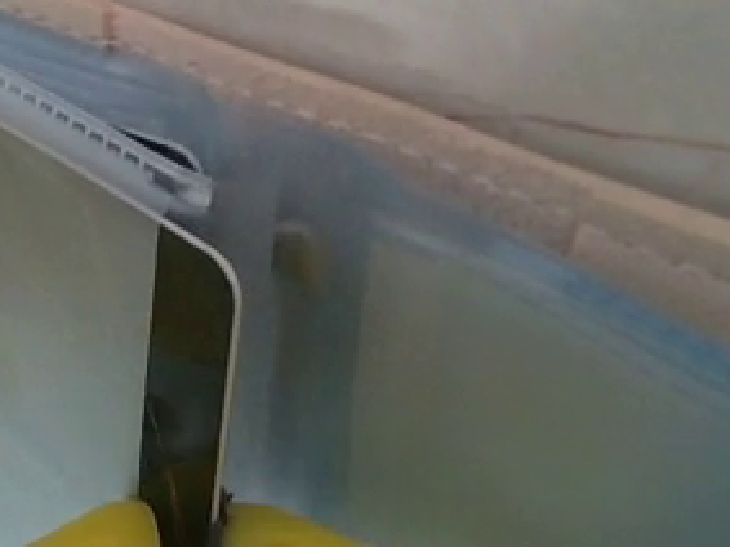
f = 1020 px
what is distance of the credit card at column 194, row 357 to the camera
Report lengths in cm.
Answer: 9.0 centimetres
Tell me the distance between the camera and point column 109, row 496. Report lengths in cm.
Answer: 11.0 centimetres
Of the two, point column 475, row 308 and point column 68, row 457, which is closest to the camera?
Answer: point column 475, row 308
Going by depth from the camera, is point column 416, row 429 the nearer one relative to point column 597, row 24?
Answer: nope
How far is point column 597, row 24 located from the credit card at column 194, row 357? Report lengths in cm.
Answer: 4.4 centimetres
What's the camera's distance to point column 274, row 460? Report lengths in cm.
Answer: 10.2 centimetres
Tell me the distance between point column 475, row 308 and point column 109, row 496. Report lengths in cm.
Answer: 4.9 centimetres
What's the depth of point column 331, row 434 in this frame? Report lengths in cm.
Answer: 9.7 centimetres
